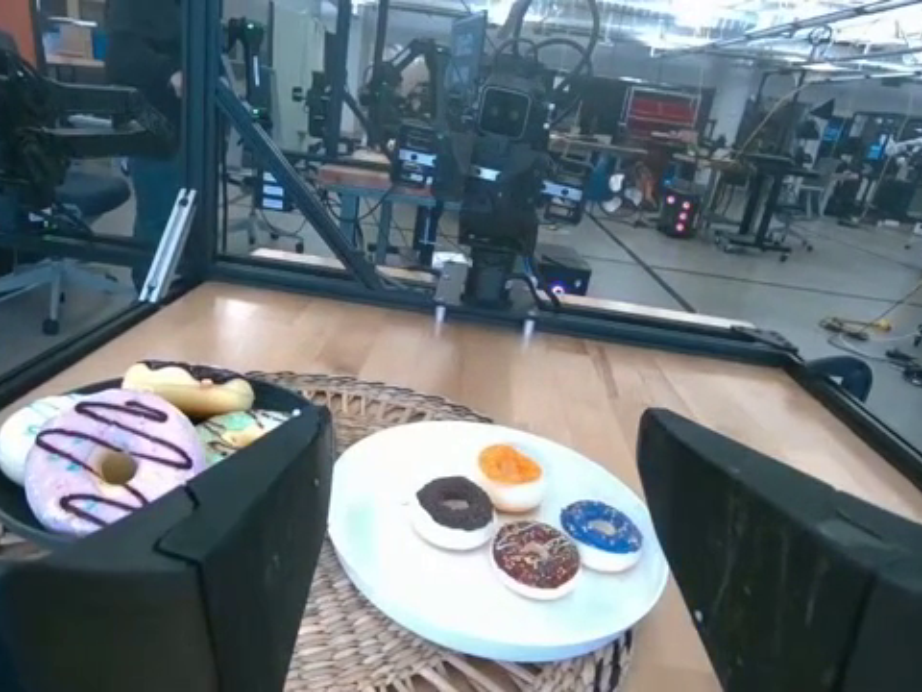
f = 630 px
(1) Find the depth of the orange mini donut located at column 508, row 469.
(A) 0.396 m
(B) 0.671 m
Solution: (A)
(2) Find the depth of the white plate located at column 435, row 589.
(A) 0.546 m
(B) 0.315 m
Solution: (B)
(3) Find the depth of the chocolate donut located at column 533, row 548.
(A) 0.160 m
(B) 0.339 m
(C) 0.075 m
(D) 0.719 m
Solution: (B)
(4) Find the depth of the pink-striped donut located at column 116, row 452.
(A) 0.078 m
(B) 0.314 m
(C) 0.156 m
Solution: (B)
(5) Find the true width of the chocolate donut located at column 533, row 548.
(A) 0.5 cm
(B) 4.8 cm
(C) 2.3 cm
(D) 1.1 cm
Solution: (B)
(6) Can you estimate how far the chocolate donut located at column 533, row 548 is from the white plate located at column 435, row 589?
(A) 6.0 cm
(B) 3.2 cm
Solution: (A)
